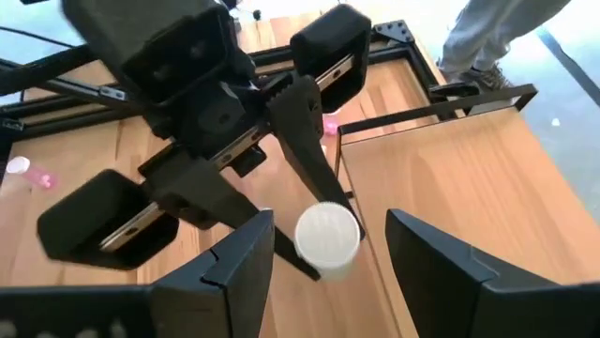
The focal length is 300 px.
nearer item, the shelf located at <450, 178> vs the point at <116, 121>	shelf located at <450, 178>
the point at <439, 284> depth estimate (m)	0.073
the point at <345, 54> depth from viewpoint (m)	0.167
range to the point at <63, 299> (m)	0.034
